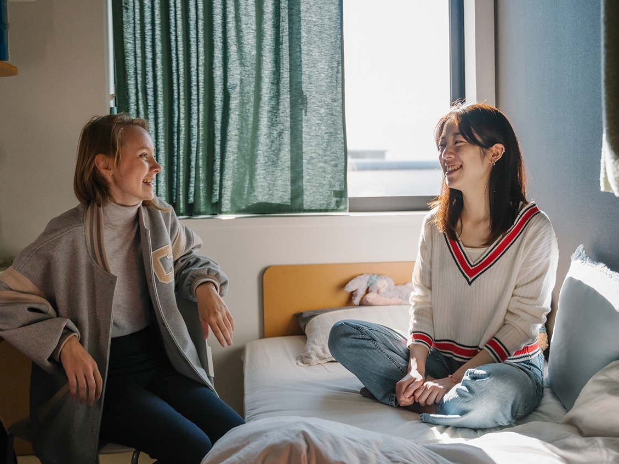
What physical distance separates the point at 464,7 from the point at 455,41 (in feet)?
0.54

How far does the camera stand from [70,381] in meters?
1.35

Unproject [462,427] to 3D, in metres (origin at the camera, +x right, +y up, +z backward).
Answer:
(0.40, -0.51, -1.49)

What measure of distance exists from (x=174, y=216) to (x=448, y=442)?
103 centimetres

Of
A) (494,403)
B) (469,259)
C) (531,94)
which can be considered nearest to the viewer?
(494,403)

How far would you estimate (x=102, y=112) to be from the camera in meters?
2.41

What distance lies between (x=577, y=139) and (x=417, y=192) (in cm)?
93

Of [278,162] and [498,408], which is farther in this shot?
[278,162]

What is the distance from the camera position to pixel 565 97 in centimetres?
207

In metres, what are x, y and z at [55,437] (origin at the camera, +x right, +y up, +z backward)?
(-0.64, -0.52, -1.40)

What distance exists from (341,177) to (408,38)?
77 cm

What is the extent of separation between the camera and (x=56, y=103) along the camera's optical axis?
2367 mm

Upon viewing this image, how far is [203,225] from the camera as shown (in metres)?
2.48

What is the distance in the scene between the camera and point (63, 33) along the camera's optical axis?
2358mm

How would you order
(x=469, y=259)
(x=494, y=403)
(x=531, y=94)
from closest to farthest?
(x=494, y=403)
(x=469, y=259)
(x=531, y=94)

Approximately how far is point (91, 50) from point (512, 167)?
1763 millimetres

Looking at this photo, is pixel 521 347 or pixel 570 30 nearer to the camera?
pixel 521 347

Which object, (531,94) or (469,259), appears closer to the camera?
(469,259)

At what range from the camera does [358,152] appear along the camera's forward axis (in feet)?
9.07

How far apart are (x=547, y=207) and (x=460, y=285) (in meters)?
0.75

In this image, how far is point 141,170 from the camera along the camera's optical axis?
5.19ft

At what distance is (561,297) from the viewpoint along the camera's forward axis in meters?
1.77

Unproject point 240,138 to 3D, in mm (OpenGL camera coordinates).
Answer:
(-317, 427, -2586)
